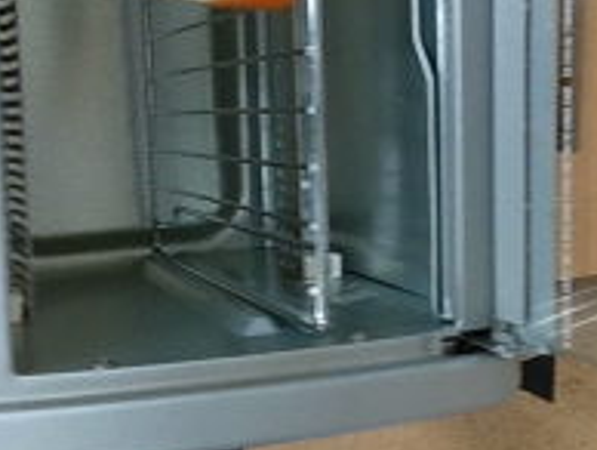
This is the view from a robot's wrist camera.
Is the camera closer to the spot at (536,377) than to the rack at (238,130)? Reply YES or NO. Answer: YES
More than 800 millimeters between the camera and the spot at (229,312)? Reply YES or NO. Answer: NO
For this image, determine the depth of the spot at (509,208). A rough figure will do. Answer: 30 centimeters.
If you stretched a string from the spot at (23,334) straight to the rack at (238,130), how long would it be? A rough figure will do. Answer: About 20 centimeters apart.
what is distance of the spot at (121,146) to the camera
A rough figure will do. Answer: I'd say 49 centimeters.
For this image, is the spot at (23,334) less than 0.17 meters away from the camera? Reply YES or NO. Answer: NO
